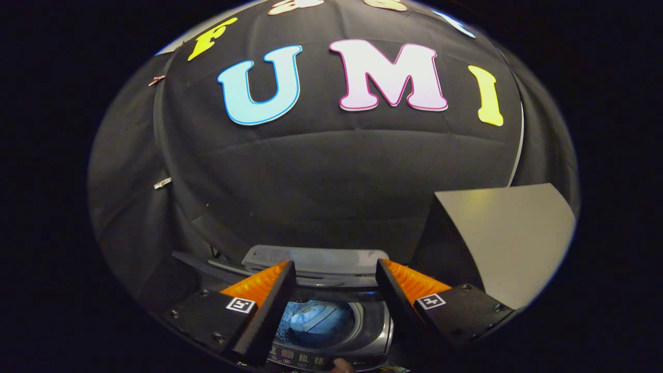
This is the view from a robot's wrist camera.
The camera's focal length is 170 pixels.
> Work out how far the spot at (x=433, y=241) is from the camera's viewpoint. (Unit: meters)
I'd estimate 0.190 m.
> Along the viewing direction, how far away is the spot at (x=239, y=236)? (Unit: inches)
The depth is 28.2 in.
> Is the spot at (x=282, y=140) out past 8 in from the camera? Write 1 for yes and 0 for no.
1
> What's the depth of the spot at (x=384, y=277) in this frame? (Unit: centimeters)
11.9 cm, roughly.
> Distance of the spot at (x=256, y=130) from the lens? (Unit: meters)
0.458 m, roughly.
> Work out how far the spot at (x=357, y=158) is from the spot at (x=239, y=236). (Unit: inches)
That's roughly 27.0 in.
